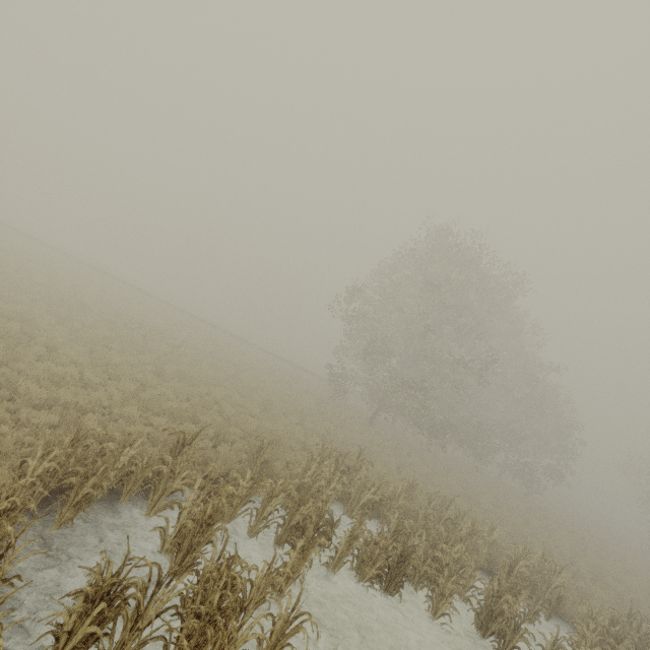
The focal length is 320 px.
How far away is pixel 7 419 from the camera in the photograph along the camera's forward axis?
6910mm

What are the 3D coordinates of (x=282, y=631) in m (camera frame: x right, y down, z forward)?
(-0.67, 4.84, 5.14)

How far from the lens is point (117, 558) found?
566 centimetres

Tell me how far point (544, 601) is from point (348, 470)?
25.7ft

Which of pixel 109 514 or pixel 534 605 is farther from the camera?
pixel 534 605

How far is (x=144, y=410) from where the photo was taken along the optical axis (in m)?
10.4

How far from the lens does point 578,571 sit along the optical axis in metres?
16.3

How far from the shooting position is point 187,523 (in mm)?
5551

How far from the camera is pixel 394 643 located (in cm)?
740

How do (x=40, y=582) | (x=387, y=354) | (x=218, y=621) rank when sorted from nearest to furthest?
(x=218, y=621)
(x=40, y=582)
(x=387, y=354)

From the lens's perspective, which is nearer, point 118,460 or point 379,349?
point 118,460

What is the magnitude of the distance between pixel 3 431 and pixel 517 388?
34.3 metres

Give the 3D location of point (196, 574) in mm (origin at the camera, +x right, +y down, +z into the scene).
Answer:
(-2058, 3995, 5207)

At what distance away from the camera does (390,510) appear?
11578mm

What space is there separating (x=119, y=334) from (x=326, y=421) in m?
12.3

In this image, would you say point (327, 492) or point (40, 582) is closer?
point (40, 582)

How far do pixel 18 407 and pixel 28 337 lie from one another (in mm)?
5273

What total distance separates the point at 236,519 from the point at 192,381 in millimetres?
8437

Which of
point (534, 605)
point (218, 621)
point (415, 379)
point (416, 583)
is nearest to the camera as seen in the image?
point (218, 621)

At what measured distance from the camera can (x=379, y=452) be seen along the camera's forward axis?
65.0 ft

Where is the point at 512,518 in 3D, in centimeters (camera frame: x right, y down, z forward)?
(1193, 1232, 2069)

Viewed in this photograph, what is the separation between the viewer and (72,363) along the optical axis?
37.1 ft
